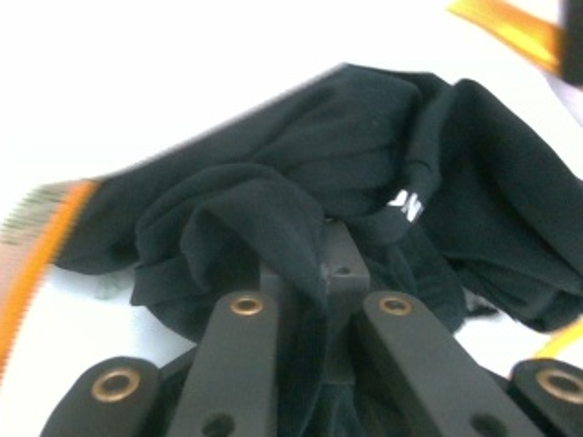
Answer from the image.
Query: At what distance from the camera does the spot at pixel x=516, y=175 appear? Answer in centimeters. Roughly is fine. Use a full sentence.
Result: In camera coordinates, the spot at pixel x=516, y=175 has a depth of 14 centimeters.
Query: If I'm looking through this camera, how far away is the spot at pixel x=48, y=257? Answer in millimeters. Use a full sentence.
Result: The spot at pixel x=48, y=257 lies at roughly 123 millimeters from the camera.
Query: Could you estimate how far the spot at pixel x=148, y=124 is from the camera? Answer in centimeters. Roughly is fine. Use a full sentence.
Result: The distance between the lens and the spot at pixel x=148, y=124 is 18 centimeters.
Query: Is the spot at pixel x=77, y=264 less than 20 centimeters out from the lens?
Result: yes
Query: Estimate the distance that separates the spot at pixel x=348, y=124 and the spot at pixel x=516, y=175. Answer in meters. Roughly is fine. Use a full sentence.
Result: The actual distance between the spot at pixel x=348, y=124 and the spot at pixel x=516, y=175 is close to 0.06 meters.
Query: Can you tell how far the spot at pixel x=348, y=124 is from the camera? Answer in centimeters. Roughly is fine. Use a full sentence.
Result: From where the picture was taken, the spot at pixel x=348, y=124 is about 13 centimeters away.
